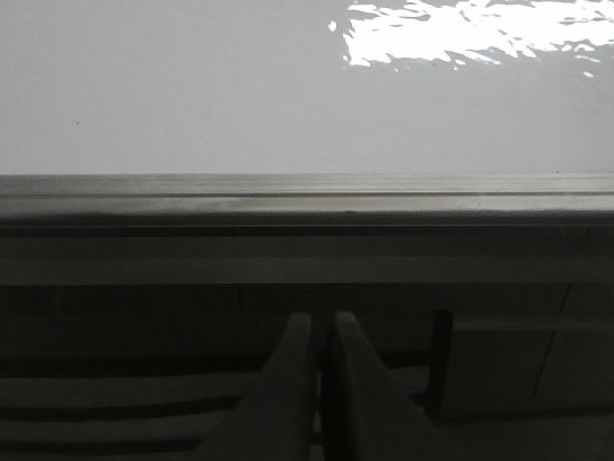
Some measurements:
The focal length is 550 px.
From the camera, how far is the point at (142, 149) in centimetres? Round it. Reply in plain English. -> Roughly 24 cm from the viewpoint.
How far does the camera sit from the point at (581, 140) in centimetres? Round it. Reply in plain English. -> Its depth is about 23 cm.
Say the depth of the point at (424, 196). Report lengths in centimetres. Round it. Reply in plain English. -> Looks like 23 cm.
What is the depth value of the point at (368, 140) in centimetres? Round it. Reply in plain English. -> Maybe 23 cm.
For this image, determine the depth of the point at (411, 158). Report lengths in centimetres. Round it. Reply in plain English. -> It's roughly 23 cm from the lens.
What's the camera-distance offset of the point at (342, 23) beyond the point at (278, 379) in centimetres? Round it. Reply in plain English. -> My estimate is 15 cm.
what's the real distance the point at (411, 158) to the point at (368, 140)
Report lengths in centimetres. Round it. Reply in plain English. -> Close to 2 cm.
